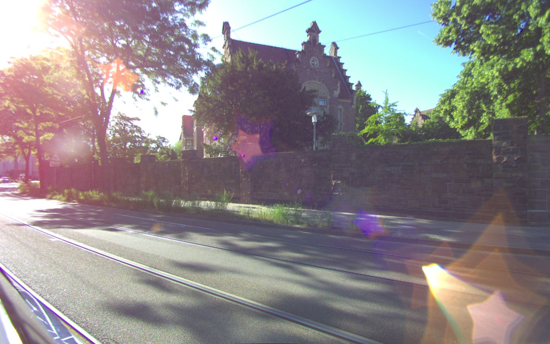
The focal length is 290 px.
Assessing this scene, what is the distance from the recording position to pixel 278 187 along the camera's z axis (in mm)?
12319

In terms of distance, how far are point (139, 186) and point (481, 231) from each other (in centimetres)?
1923

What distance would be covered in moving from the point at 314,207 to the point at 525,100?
14466 mm

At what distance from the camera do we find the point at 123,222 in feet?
33.0

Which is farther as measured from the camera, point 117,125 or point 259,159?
point 117,125

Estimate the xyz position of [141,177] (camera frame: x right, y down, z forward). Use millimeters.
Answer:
(-8858, 418, 19527)

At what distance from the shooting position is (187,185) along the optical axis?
16227mm

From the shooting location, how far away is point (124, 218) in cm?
1073

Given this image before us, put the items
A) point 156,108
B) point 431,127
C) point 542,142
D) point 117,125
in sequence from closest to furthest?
point 542,142 → point 156,108 → point 117,125 → point 431,127

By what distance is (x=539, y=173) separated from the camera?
23.7ft

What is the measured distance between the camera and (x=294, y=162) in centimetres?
1179

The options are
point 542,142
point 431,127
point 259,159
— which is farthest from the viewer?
point 431,127

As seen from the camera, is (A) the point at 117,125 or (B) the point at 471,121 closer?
(B) the point at 471,121

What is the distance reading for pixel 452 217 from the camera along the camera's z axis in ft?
27.2

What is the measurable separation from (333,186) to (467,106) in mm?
9341

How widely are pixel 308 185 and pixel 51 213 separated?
11259 mm

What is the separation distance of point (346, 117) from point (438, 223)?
31047 millimetres

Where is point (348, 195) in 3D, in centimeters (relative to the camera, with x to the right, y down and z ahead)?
(277, 85, 1023)

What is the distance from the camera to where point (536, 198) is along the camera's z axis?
7.24m

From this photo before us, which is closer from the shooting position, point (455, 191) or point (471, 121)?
point (455, 191)

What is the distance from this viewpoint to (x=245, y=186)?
44.0ft

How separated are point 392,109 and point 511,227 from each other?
42083 millimetres

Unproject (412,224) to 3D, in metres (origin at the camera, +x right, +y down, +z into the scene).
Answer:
(3.90, 1.42, 7.89)
